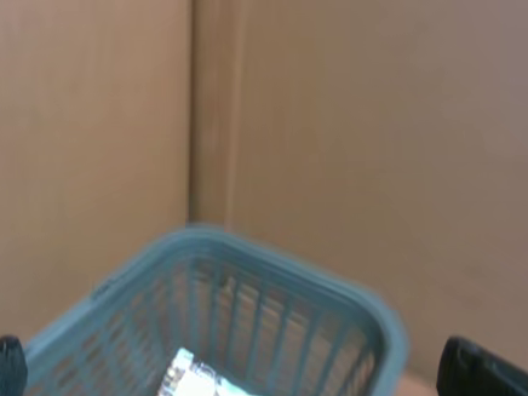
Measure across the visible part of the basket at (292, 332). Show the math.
True size: about 34.9 cm
Opposite edges: (44, 331), (402, 331)
Size in the image = 402 - 44 = 358 px
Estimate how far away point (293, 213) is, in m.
0.680
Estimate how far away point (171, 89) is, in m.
0.638
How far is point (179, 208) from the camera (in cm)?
78.4
